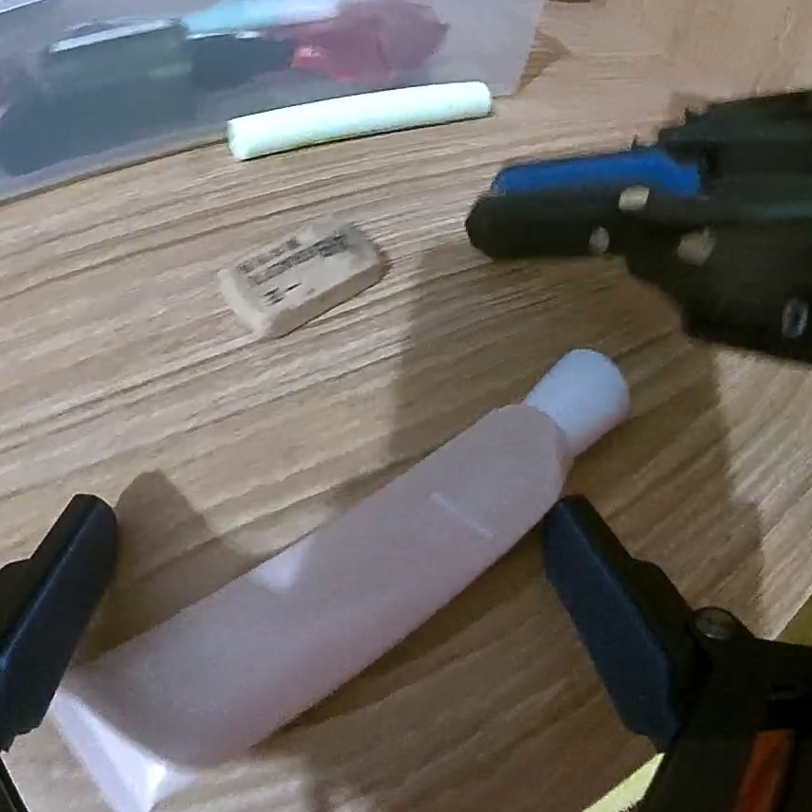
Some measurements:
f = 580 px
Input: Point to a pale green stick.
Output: 359,121
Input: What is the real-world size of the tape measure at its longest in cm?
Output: Tape measure not found.
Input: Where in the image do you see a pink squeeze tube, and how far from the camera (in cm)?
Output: 378,586, 10.4 centimetres
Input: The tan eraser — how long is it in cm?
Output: 4.4 centimetres.
